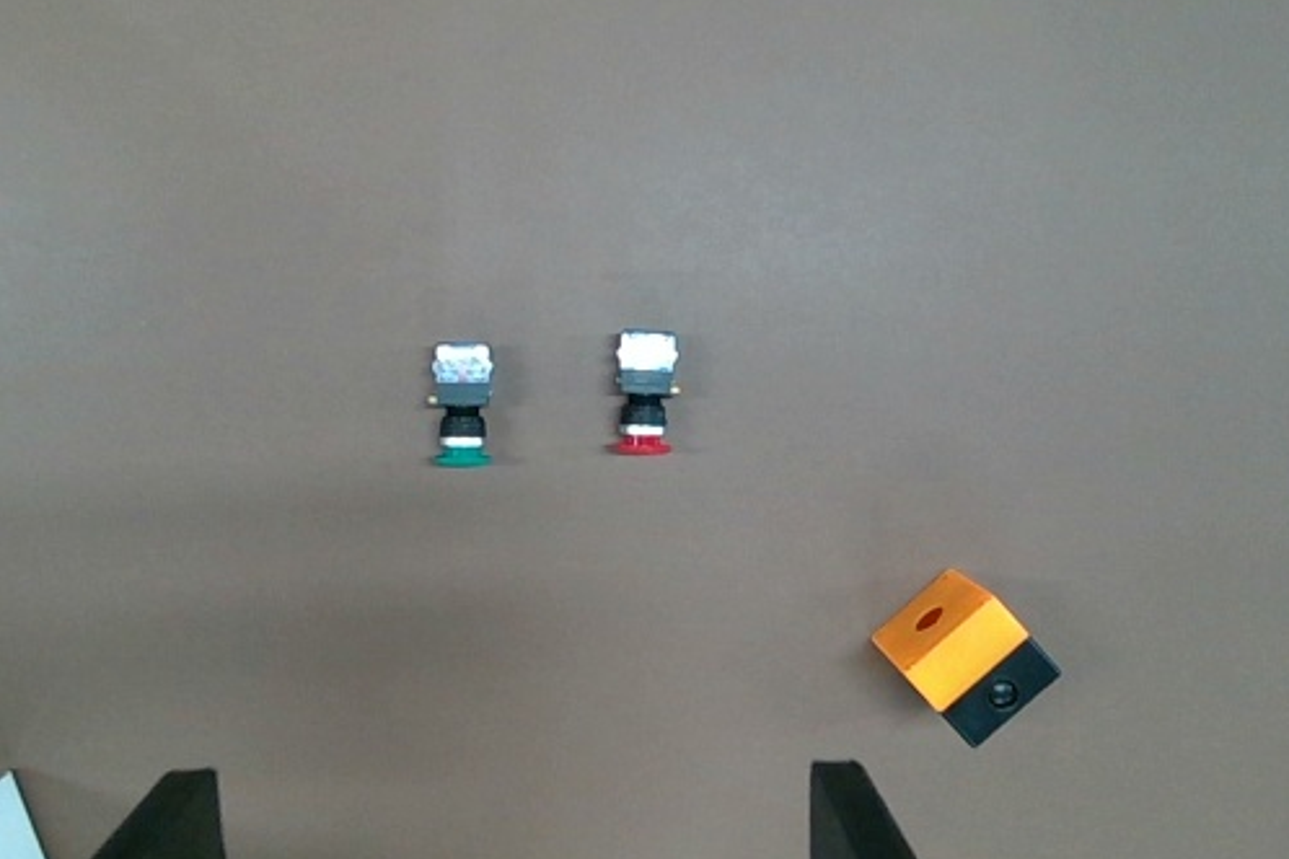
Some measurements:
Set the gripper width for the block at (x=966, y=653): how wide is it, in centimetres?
9.0 centimetres
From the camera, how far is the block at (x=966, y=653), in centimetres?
59.2 centimetres
